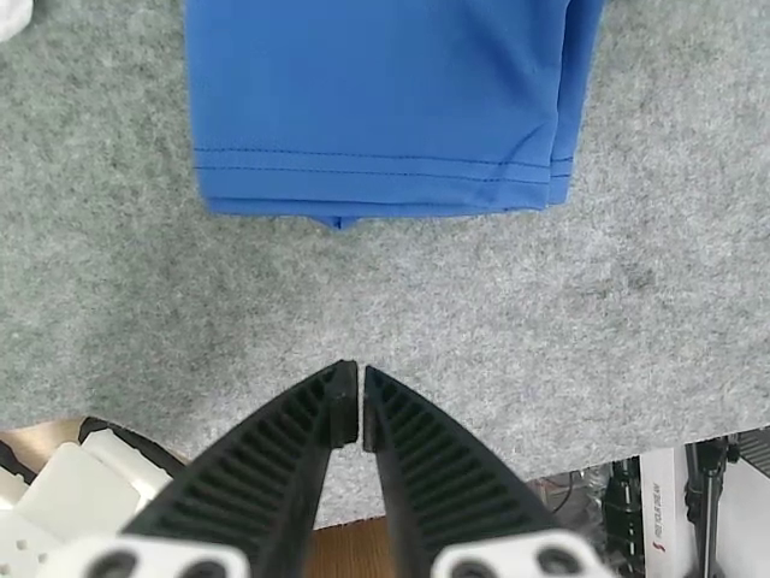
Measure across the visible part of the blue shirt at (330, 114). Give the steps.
True size ≈ 15.1 cm
Edges: (189, 114), (581, 114)
Size in pixels = 581 - 189 = 392 px
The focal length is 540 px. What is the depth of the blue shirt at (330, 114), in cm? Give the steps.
Distance from the camera = focal length × true size / size in pixels = 540 × 15.1 / 392 = 20.8 cm
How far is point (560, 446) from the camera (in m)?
0.29
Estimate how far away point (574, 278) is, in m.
0.26
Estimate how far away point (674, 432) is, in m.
0.30
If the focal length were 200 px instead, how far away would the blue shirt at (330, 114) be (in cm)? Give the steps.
Distance from the camera = focal length × true size / size in pixels = 200 × 15.1 / 392 = 7.7 cm
